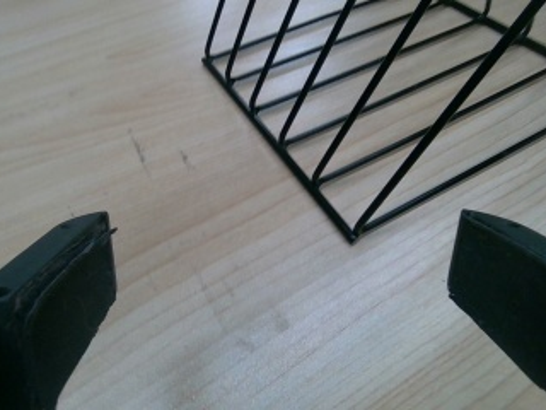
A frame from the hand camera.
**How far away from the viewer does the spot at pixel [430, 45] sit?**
0.260m

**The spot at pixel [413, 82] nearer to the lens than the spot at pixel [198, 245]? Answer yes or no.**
no

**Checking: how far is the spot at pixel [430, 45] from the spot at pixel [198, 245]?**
0.210m

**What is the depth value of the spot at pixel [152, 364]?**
0.140m

